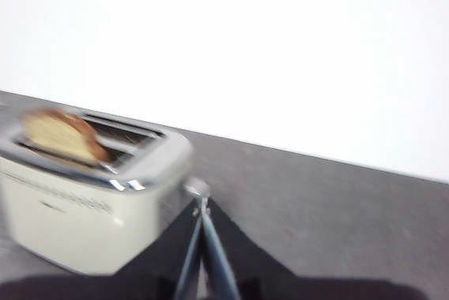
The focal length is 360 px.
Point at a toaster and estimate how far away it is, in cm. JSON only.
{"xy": [86, 216], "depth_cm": 41.5}
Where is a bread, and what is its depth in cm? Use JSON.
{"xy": [58, 131], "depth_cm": 41.9}
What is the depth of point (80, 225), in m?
0.43
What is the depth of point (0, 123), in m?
0.88
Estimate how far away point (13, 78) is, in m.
1.05
